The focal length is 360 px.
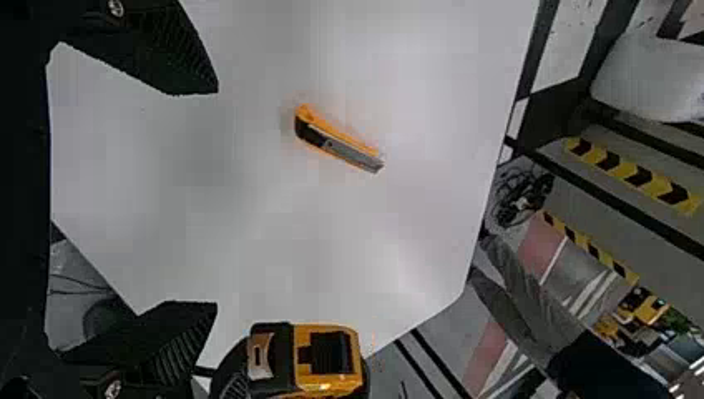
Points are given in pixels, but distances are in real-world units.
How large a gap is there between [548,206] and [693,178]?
84.5 centimetres

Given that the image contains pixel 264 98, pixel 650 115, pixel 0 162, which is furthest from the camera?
pixel 650 115

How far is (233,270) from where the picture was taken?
0.456 metres

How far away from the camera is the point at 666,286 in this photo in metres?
2.180

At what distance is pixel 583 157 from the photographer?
238.6 centimetres

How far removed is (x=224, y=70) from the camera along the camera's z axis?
0.313 metres

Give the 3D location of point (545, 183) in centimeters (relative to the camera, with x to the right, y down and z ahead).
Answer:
(137.2, -10.1, 254.5)

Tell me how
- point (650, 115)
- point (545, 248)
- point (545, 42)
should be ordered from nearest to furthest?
1. point (545, 42)
2. point (650, 115)
3. point (545, 248)

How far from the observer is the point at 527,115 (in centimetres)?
202.7

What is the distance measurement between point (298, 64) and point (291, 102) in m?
0.038

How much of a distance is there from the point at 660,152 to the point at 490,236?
44.41 inches

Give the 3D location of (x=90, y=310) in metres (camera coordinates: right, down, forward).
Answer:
(-0.943, 0.404, 1.285)

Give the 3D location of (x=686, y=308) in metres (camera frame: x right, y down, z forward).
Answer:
(1.985, 0.656, 2.122)

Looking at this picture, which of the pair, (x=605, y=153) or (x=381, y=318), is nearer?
(x=381, y=318)

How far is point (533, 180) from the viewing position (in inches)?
99.37

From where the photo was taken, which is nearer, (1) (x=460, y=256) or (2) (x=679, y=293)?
(1) (x=460, y=256)

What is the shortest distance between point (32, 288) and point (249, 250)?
34.8cm

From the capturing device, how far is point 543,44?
5.691ft

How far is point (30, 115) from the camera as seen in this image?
10.3cm

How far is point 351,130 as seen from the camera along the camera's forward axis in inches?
16.81

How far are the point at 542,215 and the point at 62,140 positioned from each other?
10.185ft

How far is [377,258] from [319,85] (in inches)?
13.44

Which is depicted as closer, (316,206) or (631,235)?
(316,206)
